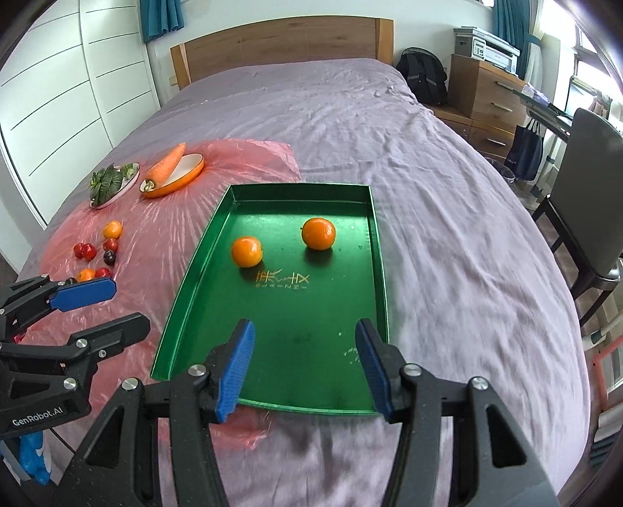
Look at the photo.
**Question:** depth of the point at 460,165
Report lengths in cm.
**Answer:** 41.3 centimeters

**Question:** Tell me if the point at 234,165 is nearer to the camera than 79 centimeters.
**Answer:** yep

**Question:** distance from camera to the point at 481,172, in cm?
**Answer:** 39.0 centimeters

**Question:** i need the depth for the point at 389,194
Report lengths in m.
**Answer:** 0.360 meters

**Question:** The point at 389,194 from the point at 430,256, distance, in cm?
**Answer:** 13.4 centimeters

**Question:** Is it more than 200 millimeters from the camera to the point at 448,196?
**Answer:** yep

